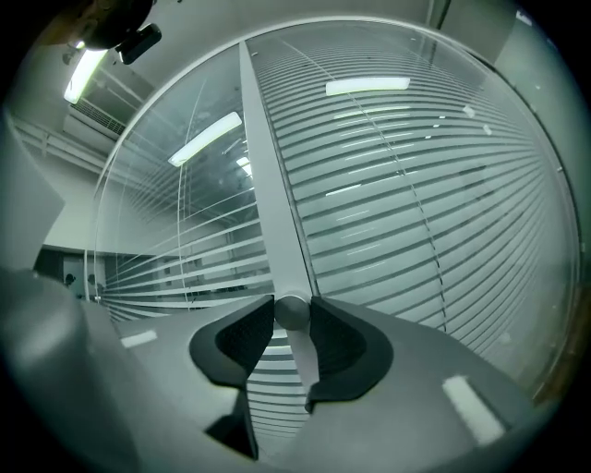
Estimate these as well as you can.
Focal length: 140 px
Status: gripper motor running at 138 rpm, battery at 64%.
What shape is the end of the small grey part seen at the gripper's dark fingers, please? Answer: It looks round.
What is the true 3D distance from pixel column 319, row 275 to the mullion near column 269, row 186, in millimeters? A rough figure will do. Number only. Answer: 105
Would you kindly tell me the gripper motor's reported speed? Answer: 138 rpm
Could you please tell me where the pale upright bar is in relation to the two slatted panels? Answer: Between the two panels
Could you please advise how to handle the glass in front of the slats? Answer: Gently, without knocking or scratching it
